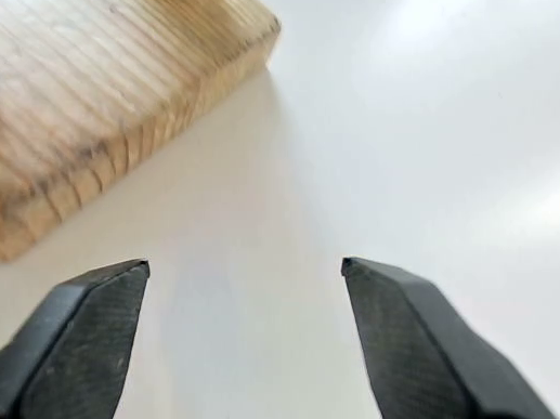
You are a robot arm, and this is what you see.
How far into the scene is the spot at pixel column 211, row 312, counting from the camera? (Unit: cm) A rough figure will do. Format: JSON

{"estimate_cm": 11}

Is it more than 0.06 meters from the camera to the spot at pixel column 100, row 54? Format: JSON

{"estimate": true}

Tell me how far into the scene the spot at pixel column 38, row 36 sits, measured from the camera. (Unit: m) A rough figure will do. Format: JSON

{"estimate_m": 0.11}

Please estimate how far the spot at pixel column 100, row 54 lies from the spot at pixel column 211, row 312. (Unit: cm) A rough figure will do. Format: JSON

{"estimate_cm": 10}

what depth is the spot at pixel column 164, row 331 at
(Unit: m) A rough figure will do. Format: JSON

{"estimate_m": 0.10}

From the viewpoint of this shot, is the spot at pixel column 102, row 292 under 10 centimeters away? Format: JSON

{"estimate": true}

